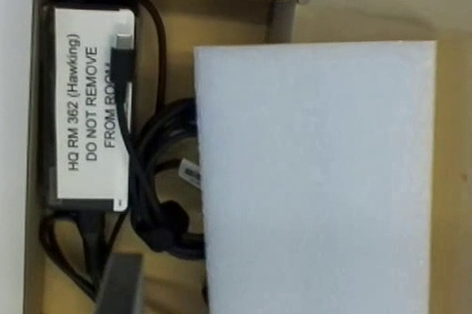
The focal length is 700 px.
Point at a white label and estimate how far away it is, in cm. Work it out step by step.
Position in the image: (90, 153)
Opposite edges: (92, 199), (94, 9)
Size in the image = √((94 - 92)² + (199 - 9)²) = 190 px
Physical size ≈ 10.5 cm
Distance from the camera = focal length · physical size / size in the image = 700 · 10.5 / 190 = 38.7 cm
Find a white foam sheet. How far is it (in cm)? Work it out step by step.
Position in the image: (314, 110)
Opposite edges: (207, 244), (429, 238)
Size in the image = √((429 - 207)² + (244 - 238)²) = 222 px
Physical size ≈ 11.8 cm
Distance from the camera = focal length · physical size / size in the image = 700 · 11.8 / 222 = 37.2 cm
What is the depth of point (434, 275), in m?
0.35
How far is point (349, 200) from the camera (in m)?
0.35
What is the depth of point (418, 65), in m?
0.32
